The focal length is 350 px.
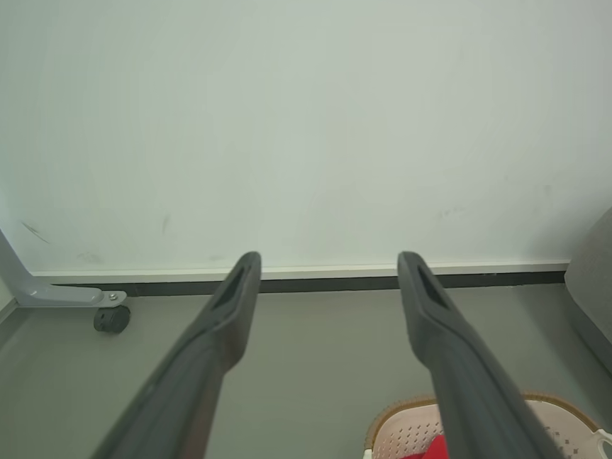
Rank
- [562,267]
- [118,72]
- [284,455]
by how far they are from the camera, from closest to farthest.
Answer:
[284,455] < [118,72] < [562,267]

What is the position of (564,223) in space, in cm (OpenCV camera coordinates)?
(55.5, -1.5, 69.0)

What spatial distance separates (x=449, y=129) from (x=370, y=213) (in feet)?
0.679

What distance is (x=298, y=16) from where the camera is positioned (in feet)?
1.686

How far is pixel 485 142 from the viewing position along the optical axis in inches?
23.89

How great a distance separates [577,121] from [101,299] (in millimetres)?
952

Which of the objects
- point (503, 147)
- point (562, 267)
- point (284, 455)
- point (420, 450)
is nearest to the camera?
point (420, 450)

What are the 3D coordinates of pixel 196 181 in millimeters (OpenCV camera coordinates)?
(-198, -87, 644)

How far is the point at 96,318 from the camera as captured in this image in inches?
25.81

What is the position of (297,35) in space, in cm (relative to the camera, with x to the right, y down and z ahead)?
(-1.1, -28.9, 52.6)

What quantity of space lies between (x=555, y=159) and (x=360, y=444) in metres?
0.621

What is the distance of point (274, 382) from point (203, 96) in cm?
49.7

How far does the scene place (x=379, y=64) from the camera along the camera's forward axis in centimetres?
54.5

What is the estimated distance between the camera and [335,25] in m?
0.520

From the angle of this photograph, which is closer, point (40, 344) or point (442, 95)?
point (442, 95)

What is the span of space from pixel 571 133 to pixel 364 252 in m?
0.447

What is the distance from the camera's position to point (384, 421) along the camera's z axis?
387mm

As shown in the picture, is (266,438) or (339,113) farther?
(339,113)

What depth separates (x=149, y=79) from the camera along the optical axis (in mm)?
555

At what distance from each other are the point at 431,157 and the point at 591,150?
0.312m

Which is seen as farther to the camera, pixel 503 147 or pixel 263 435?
pixel 503 147

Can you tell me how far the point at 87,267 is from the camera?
0.736 m

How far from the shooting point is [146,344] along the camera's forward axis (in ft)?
2.194
